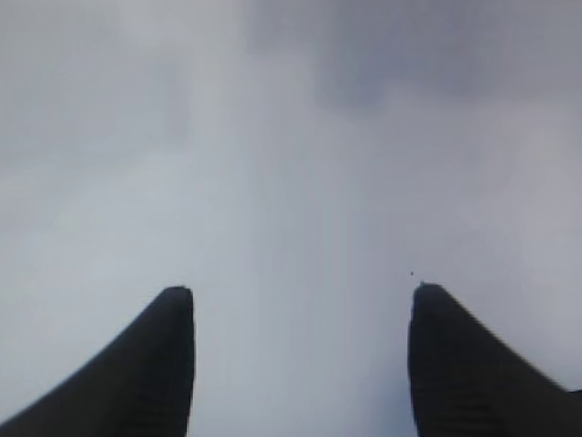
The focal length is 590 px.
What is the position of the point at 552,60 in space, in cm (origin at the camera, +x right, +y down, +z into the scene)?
(10.0, -6.0, 22.2)

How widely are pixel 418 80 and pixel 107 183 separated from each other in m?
0.12

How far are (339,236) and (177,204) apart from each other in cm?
6.5

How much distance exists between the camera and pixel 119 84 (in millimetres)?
216

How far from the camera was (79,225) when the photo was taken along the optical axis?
229 mm

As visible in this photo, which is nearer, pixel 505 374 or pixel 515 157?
pixel 505 374

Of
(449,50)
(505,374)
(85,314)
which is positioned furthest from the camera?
(85,314)

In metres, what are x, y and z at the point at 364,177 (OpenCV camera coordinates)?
(0.029, -0.016, 0.230)

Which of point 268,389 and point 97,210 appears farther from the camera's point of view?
point 268,389

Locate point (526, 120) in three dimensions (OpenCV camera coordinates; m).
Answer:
(0.091, -0.038, 0.228)

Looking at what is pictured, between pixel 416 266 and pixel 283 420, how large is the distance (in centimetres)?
8.6

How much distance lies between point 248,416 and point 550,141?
166 mm

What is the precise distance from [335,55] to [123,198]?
0.320ft

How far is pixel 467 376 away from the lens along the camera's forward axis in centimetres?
8.9

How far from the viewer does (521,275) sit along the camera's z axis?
245 millimetres

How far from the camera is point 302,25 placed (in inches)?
8.41

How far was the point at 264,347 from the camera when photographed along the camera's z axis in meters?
0.25

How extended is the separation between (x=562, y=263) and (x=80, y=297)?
19.5 centimetres

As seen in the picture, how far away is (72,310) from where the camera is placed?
23.8 centimetres

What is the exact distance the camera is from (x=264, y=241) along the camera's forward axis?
23.5cm

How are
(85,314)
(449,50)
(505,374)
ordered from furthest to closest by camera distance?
(85,314) → (449,50) → (505,374)

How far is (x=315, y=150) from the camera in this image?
8.91 inches

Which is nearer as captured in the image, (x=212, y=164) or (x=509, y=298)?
(x=212, y=164)
